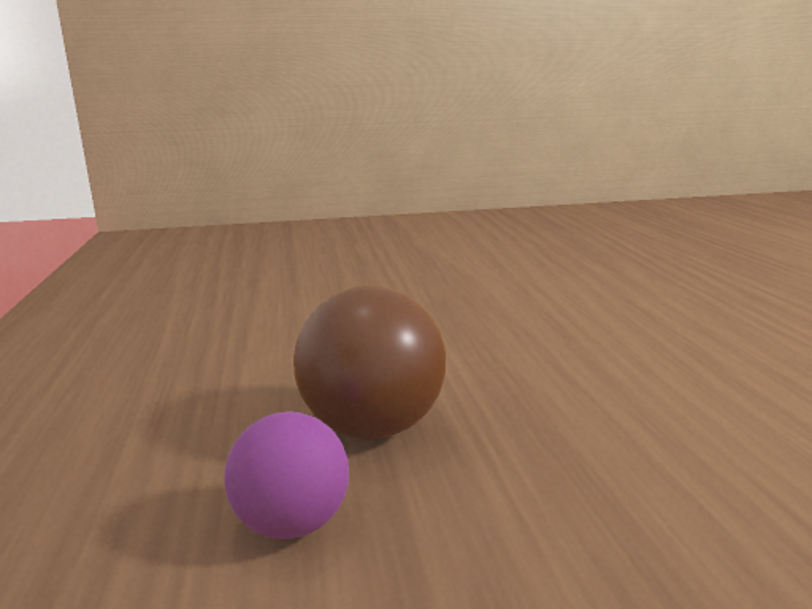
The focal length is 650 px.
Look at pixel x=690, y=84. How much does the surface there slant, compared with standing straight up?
0 deg
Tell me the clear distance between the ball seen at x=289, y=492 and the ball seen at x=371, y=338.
0.018 metres
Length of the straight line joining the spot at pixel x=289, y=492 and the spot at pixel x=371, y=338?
0.071 metres
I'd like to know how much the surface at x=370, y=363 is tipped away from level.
66 deg
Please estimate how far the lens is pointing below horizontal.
20 deg
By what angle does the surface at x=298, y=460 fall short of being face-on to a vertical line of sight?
48 deg
